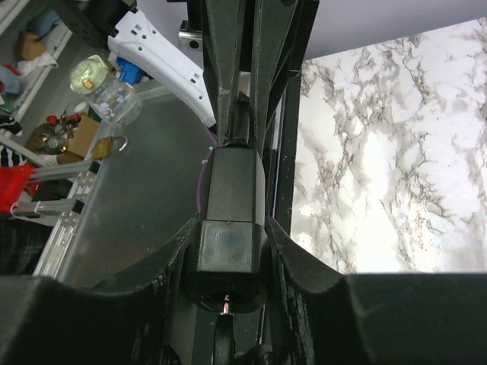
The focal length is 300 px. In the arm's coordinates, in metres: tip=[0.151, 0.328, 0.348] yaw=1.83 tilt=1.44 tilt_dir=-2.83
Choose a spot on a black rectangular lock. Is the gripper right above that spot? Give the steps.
Black rectangular lock: at (232, 205)
Where the gripper would land: (332, 317)
Gap right in the picture ~ 0.018 m, ignoring height (the point only appears left of the landing spot because of the viewpoint)
Gap up in the picture ~ -0.013 m, ignoring height (the point only appears above the landing spot because of the viewpoint)
Picture right, in the arm's axes = (cos(yaw), sin(yaw)) = (cos(1.83), sin(1.83)) = (-0.256, 0.967)
Picture up, in the arm's axes = (-sin(yaw), cos(yaw)) = (-0.967, -0.256)
Move = gap right * picture right + gap up * picture up = 0.018 * (-0.256, 0.967) + (-0.013) * (-0.967, -0.256) = (0.008, 0.021) m
Goal = tip + move = (0.151, 0.328) + (0.008, 0.021) = (0.159, 0.349) m
Distance to move = sqrt(0.008**2 + 0.021**2) = 0.022 m
Lined up (within 0.02 m)? 0.022 >= 0.02, so no
